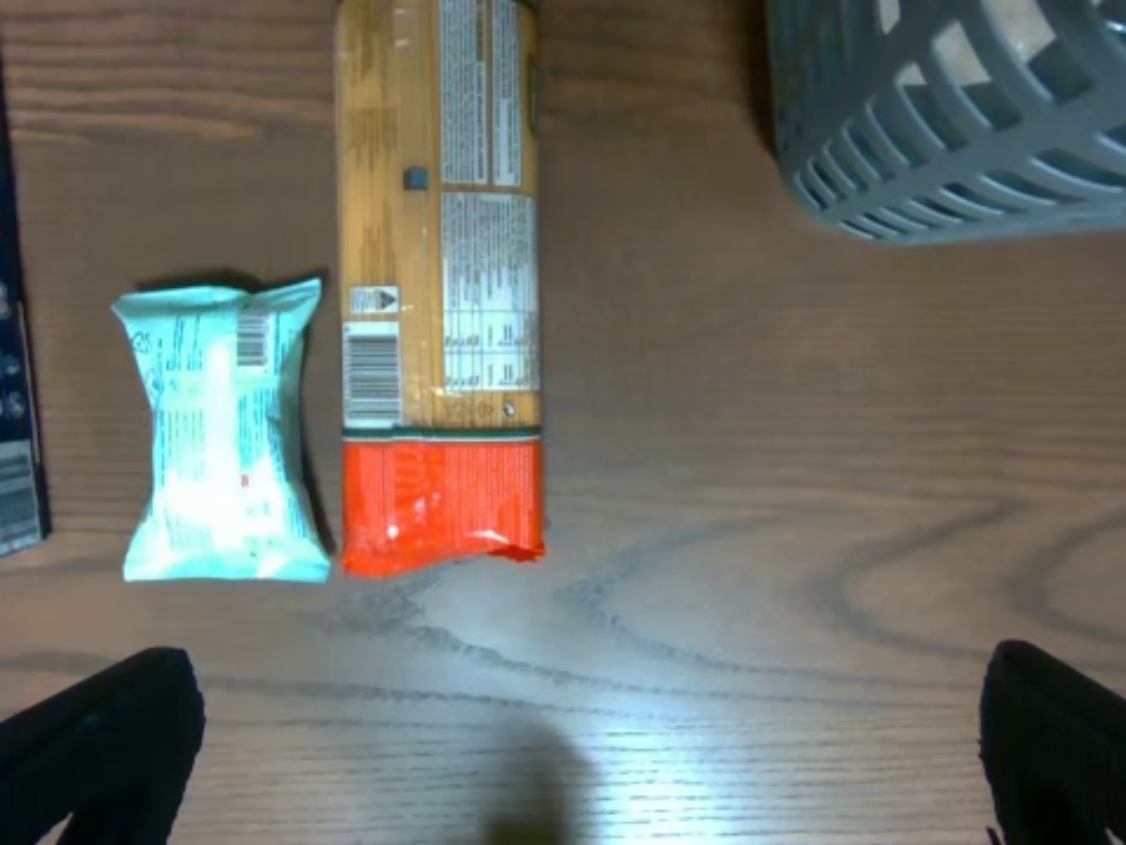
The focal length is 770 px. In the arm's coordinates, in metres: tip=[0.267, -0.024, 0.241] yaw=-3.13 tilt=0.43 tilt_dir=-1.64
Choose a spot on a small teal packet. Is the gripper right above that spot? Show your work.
Small teal packet: at (216, 336)
Spot straight below the gripper: (534, 486)
Error right in the image ≈ -0.128 m
Error up in the image ≈ 0.059 m
Image right, in the arm's axes = (cos(yaw), sin(yaw)) = (cos(-3.13), sin(-3.13)) = (-1.000, -0.012)
Image up, in the arm's axes = (-sin(yaw), cos(yaw)) = (0.012, -1.000)
Move = error right × image right + error up × image up = -0.128 × (-1.000, -0.012) + 0.059 × (0.012, -1.000) = (0.129, -0.057) m
Target = tip + move = (0.267, -0.024) + (0.129, -0.057) = (0.396, -0.081) m
Length of the move = √(0.129² + (-0.057)²) = 0.141 m
Lined up (within 0.02 m)? 0.141 ≥ 0.02, so no
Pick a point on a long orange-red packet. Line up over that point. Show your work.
Long orange-red packet: at (437, 57)
Spot straight below the gripper: (534, 486)
Error right in the image ≈ -0.040 m
Error up in the image ≈ 0.170 m
Image right, in the arm's axes = (cos(yaw), sin(yaw)) = (cos(-3.13), sin(-3.13)) = (-1.000, -0.012)
Image up, in the arm's axes = (-sin(yaw), cos(yaw)) = (0.012, -1.000)
Move = error right × image right + error up × image up = -0.040 × (-1.000, -0.012) + 0.170 × (0.012, -1.000) = (0.042, -0.170) m
Target = tip + move = (0.267, -0.024) + (0.042, -0.170) = (0.309, -0.194) m
Length of the move = √(0.042² + (-0.170)²) = 0.175 m
Lined up to begin with (within 0.02 m)? 0.175 ≥ 0.02, so no
